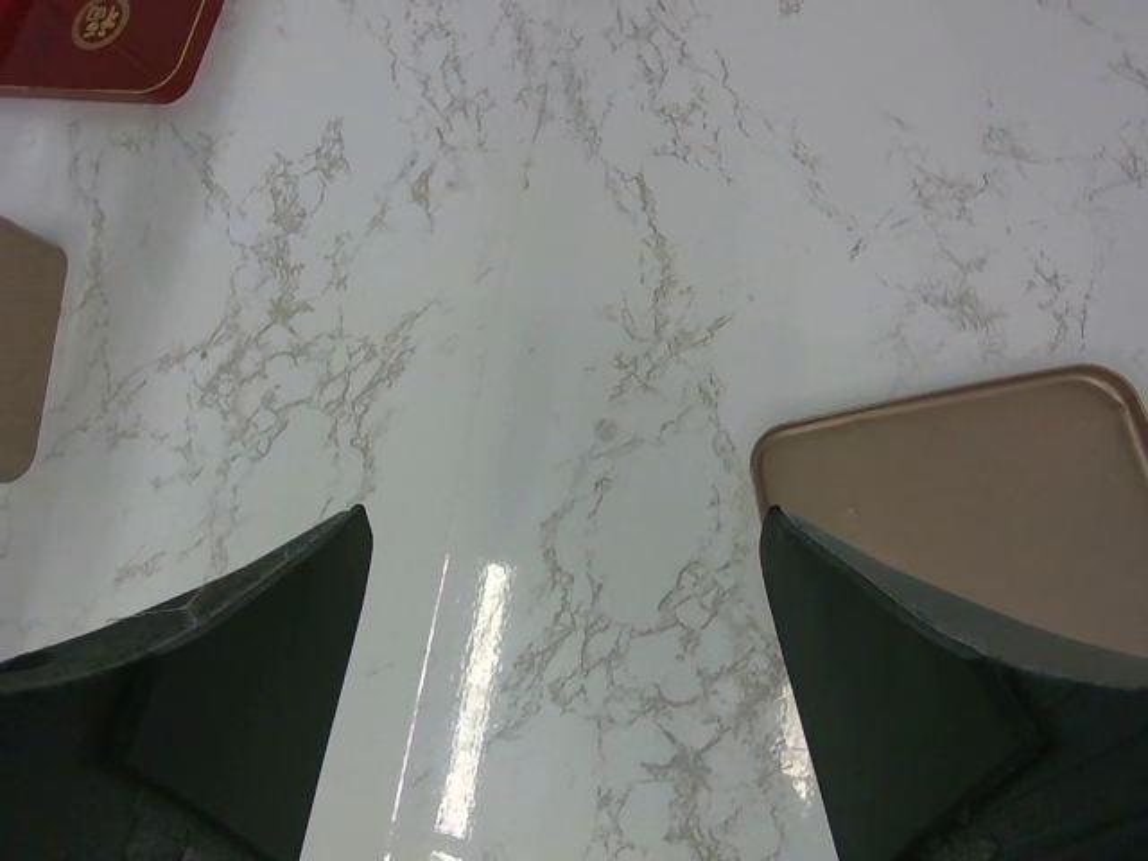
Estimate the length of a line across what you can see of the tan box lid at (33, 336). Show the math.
Actual size ≈ 15.8 cm
Edge pixels: (33, 235), (33, 458)
Size in the image = 458 - 235 = 223 px
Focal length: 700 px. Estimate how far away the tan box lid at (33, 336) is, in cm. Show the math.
Distance = focal length * actual size / size in the image = 700 * 15.8 / 223 = 49.6 cm
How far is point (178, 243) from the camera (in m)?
0.499
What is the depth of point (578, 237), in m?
0.431
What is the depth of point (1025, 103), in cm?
39.3
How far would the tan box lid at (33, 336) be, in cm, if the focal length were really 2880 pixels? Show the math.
Distance = focal length * actual size / size in the image = 2880 * 15.8 / 223 = 204.1 cm
